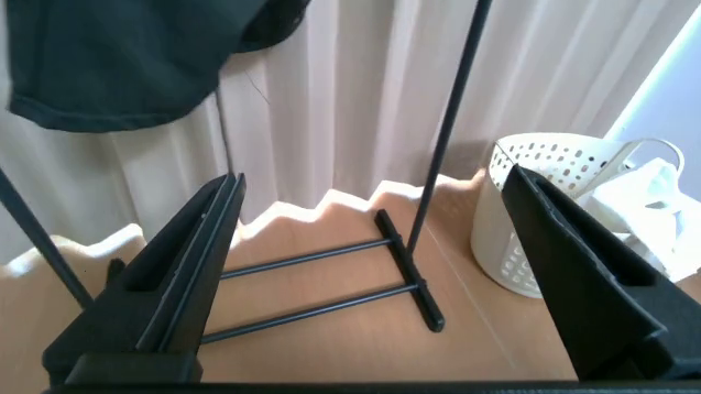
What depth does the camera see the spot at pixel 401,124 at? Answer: 115.1 cm
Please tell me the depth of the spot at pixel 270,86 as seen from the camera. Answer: 91.3 cm
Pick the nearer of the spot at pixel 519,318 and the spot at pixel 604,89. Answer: The spot at pixel 519,318
